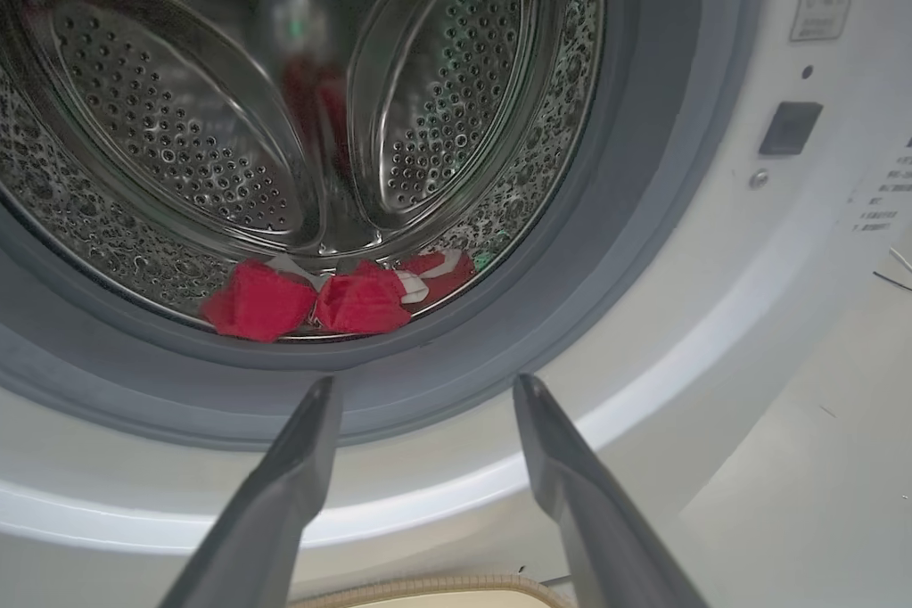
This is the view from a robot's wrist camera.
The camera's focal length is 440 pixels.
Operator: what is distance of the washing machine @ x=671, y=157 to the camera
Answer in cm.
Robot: I'd say 16cm.
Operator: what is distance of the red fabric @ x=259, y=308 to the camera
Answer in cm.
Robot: I'd say 24cm.
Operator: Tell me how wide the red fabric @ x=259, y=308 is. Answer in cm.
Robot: I'd put it at 4cm.
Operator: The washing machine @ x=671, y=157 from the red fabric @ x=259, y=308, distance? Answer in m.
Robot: roughly 0.20m
